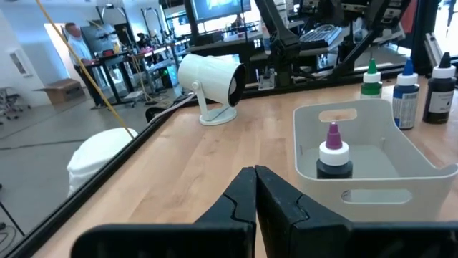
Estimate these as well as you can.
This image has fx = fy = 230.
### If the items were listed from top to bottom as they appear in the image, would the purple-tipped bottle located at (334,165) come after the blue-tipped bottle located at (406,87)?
Yes

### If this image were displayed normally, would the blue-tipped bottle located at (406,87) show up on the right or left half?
Right

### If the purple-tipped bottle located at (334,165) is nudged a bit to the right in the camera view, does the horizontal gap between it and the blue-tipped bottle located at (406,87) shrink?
Yes

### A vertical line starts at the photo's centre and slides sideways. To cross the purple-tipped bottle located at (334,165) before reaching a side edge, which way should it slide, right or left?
Right

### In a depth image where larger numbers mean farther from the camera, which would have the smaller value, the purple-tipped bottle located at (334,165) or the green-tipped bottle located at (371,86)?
The purple-tipped bottle

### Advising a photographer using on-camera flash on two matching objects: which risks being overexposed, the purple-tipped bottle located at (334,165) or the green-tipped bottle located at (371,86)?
The purple-tipped bottle

